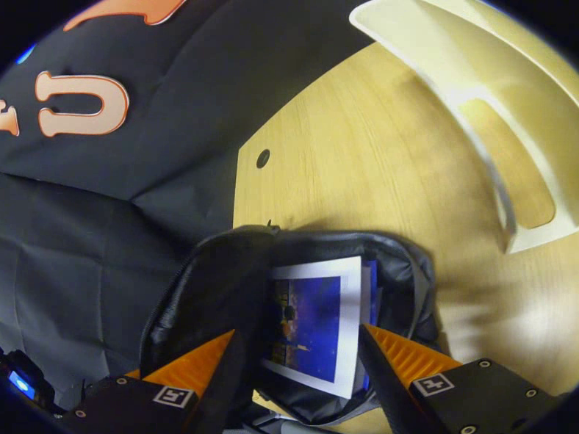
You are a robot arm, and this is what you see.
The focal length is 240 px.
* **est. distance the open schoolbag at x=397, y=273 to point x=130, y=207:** 38 inches
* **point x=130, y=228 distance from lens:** 31 inches
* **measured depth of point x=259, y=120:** 24 inches
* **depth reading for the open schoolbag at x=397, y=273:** 8 inches
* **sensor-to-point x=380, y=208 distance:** 11 inches
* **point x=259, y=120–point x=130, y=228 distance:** 26 inches
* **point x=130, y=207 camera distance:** 32 inches
